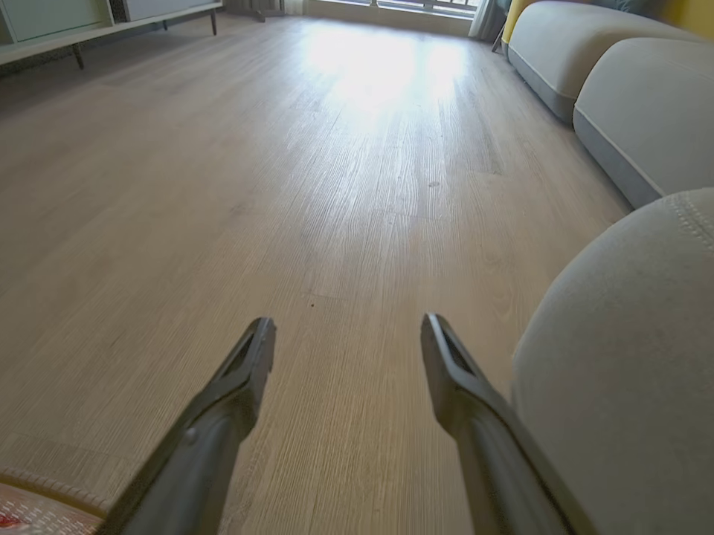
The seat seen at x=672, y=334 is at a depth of 216 mm.
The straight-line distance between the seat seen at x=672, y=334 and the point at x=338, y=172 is 843 mm.
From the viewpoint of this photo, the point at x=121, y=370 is 481 mm away.
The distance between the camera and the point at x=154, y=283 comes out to 606 mm.
